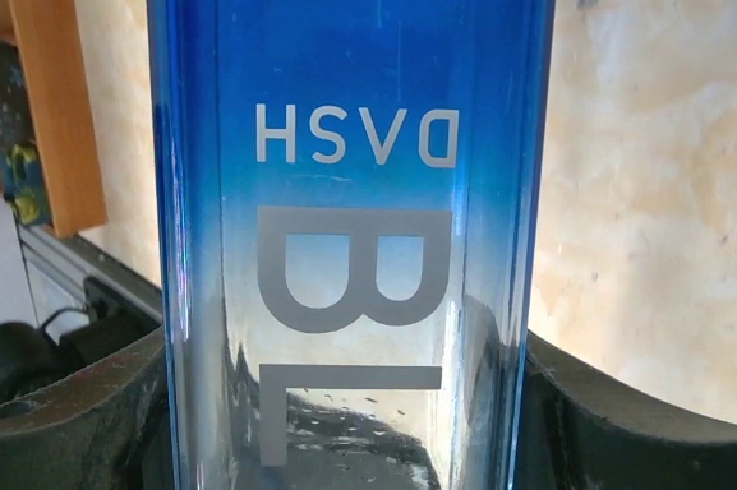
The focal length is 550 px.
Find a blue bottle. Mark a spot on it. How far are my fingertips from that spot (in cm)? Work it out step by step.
Where the fingertips would meet: at (351, 302), depth ~ 14.9 cm
Blue bottle: at (351, 27), depth ~ 8.0 cm
Forward = object depth - fingertip depth = 8.0 - 14.9 = -6.9 cm
Right of the fingertips ~ 0.2 cm
Down from the fingertips ~ -4.9 cm
Distance = sqrt(forward**2 + right**2 + down**2) = sqrt((-6.9)**2 + 0.2**2 + (-4.9)**2) = 8.5 cm
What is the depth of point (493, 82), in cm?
8.3
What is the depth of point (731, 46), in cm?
18.0
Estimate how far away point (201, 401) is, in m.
0.088
